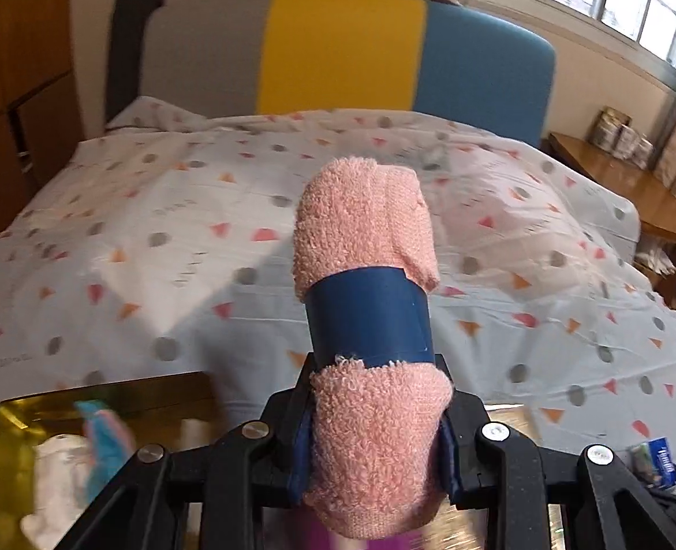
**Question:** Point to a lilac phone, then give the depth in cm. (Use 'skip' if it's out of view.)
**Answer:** skip

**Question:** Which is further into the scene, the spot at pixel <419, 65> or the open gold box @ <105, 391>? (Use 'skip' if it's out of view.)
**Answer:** The spot at pixel <419, 65>.

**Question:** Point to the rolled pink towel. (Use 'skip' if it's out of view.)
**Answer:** <370, 241>

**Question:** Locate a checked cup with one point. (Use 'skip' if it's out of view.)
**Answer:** skip

